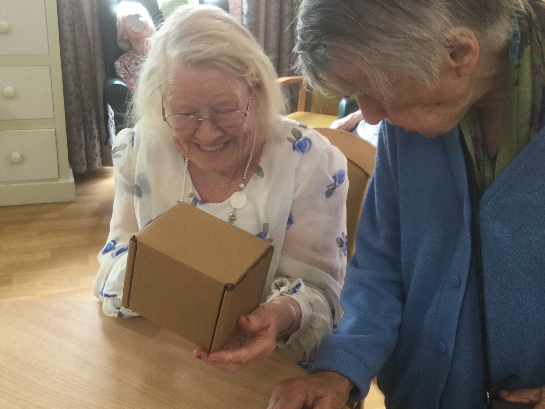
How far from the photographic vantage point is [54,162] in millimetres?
3337

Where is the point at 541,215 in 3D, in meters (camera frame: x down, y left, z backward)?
(0.01, -0.37, -0.76)

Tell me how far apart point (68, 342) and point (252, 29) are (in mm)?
3401

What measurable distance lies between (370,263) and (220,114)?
434 mm

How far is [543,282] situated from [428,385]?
0.27m

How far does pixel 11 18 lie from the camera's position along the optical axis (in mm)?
3010

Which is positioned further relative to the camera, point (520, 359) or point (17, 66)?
point (17, 66)

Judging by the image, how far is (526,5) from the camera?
0.75 metres

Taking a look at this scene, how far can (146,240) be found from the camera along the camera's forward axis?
0.80 metres

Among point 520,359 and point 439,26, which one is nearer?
point 439,26

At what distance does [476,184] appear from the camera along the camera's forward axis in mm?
857

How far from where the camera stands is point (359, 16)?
2.25ft

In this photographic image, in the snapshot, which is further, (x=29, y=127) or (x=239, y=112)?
(x=29, y=127)

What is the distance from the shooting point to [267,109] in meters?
1.25

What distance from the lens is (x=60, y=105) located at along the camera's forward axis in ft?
10.6

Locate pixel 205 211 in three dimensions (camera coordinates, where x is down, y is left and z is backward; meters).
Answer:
(0.01, 0.14, -1.18)

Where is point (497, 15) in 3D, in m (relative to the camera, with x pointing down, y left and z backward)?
(-0.24, -0.29, -0.71)

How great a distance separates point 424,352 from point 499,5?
1.80 feet

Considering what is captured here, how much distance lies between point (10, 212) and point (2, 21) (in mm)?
1043

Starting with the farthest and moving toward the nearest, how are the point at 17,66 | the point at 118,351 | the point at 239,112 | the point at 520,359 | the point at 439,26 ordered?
1. the point at 17,66
2. the point at 239,112
3. the point at 118,351
4. the point at 520,359
5. the point at 439,26

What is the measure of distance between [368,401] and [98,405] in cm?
134

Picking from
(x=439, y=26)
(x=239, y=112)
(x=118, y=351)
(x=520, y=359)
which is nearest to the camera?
(x=439, y=26)

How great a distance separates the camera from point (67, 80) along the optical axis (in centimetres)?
359
